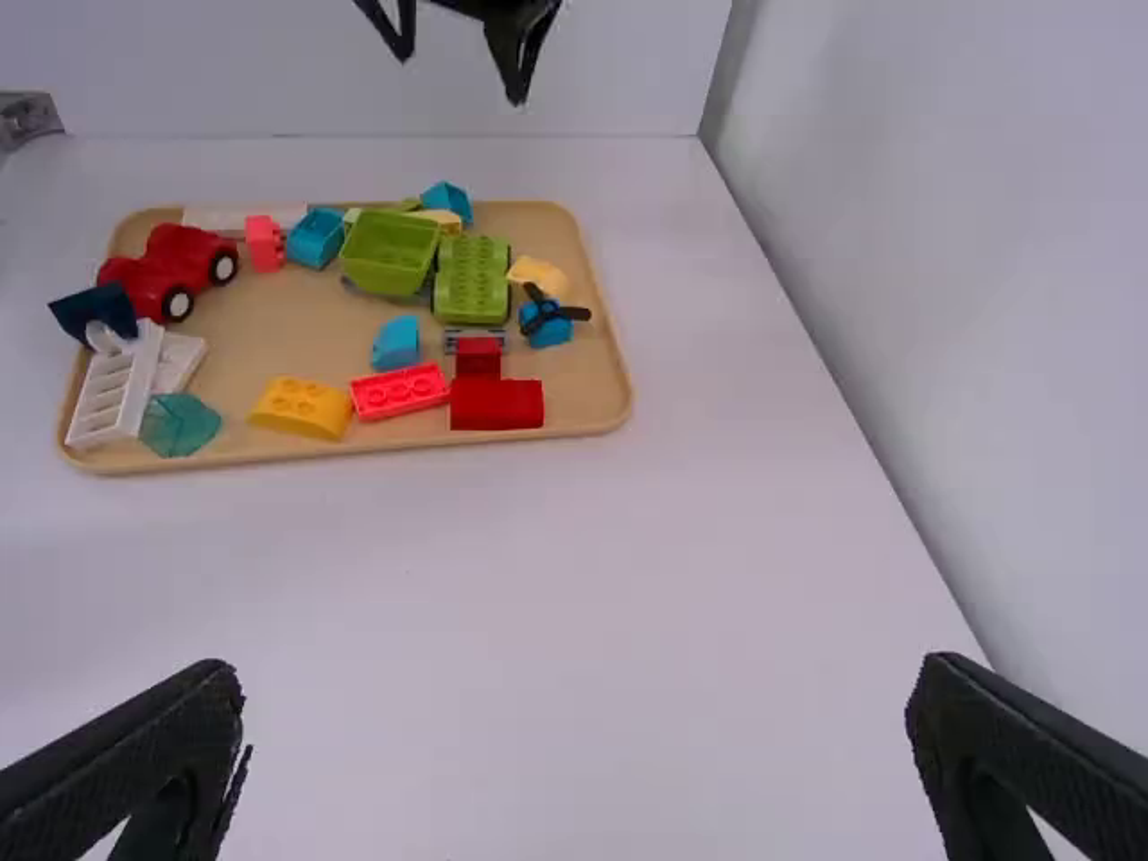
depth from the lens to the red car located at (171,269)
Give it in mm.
Somewhere near 512 millimeters.
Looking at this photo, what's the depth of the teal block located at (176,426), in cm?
Looks like 44.5 centimeters.
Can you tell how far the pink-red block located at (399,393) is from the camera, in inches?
Maybe 19.3 inches.
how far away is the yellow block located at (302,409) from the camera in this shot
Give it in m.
0.459 meters from the camera.
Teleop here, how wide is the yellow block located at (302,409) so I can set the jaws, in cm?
My estimate is 3.6 centimeters.
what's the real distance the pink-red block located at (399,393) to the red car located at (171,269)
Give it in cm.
Around 19.8 centimeters.
